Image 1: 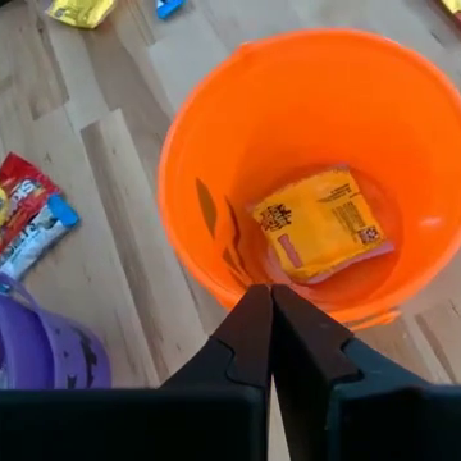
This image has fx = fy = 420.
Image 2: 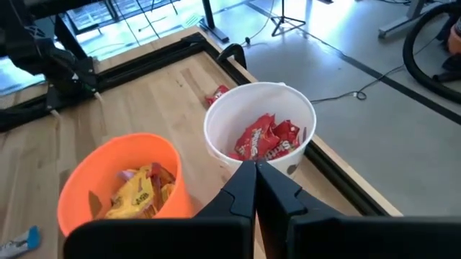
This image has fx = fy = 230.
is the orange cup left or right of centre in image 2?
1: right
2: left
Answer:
2: left
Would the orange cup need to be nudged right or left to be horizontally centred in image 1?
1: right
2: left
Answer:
2: left
